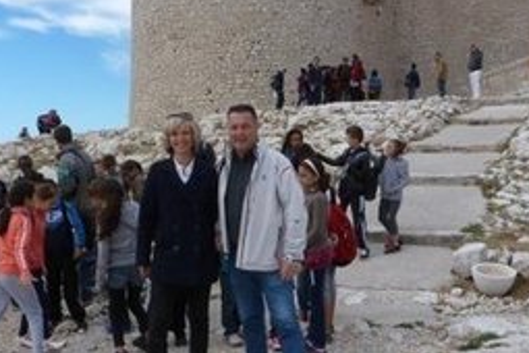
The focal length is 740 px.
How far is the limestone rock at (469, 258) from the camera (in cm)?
554.7
